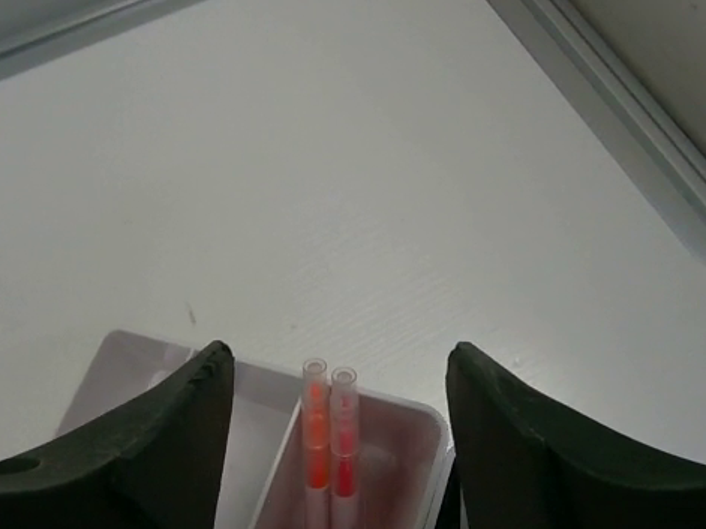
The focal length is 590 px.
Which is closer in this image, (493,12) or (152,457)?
(152,457)

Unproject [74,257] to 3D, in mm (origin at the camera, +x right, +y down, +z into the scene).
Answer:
(-162, -4, 340)

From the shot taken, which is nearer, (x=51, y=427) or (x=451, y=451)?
(x=451, y=451)

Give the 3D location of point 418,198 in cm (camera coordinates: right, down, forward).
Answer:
(3.9, -3.9, 35.4)

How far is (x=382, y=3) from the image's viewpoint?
413mm

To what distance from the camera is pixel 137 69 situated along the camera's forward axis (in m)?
0.391

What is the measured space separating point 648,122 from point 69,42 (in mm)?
400

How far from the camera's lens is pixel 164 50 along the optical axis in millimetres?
398

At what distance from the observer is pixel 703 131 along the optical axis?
40.5 cm

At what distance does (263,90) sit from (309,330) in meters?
0.166

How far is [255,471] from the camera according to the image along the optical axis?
29.3 cm

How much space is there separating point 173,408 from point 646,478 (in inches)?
2.80

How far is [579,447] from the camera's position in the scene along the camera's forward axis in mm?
81

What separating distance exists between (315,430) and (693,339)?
0.770 feet

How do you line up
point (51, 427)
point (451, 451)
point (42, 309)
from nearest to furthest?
1. point (451, 451)
2. point (51, 427)
3. point (42, 309)

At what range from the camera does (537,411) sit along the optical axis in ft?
0.317

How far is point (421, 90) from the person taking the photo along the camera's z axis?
1.261 feet

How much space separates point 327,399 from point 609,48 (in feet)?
1.223

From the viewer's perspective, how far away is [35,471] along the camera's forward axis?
7.0 centimetres

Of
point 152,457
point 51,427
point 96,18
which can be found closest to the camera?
point 152,457

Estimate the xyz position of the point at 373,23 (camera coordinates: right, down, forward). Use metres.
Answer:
(0.014, -0.167, 0.407)

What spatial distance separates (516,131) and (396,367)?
0.560ft

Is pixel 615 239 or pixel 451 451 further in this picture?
pixel 615 239
